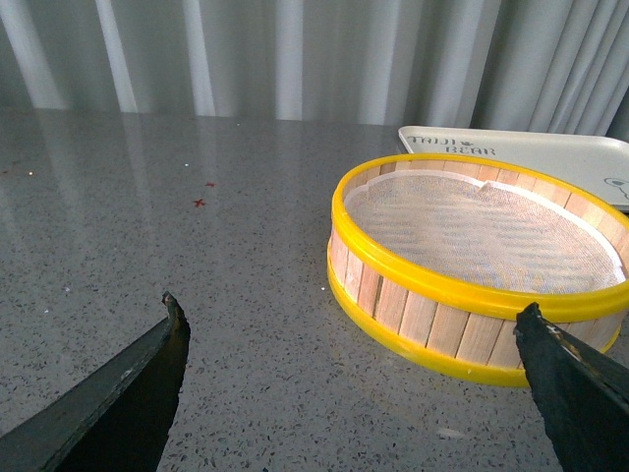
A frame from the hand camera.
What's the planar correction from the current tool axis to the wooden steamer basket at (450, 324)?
Right 0.07 m, then down 0.08 m
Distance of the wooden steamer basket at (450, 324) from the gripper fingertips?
Approx. 0.14 m
